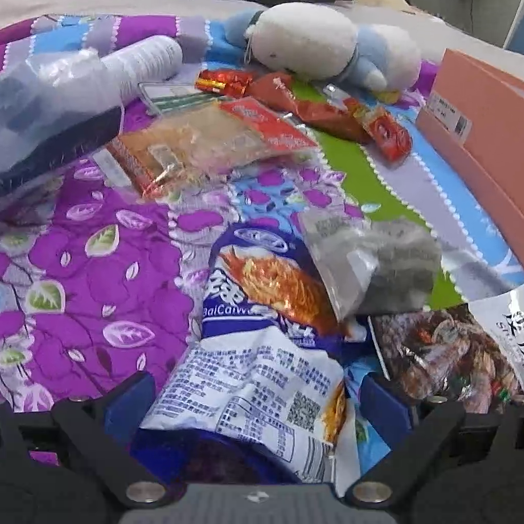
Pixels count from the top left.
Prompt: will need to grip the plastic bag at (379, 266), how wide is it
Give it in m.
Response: 0.048 metres

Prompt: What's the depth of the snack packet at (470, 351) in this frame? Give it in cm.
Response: 18.6 centimetres

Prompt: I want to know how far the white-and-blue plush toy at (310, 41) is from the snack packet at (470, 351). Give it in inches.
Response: 14.6 inches

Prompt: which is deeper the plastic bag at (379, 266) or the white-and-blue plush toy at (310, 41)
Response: The white-and-blue plush toy

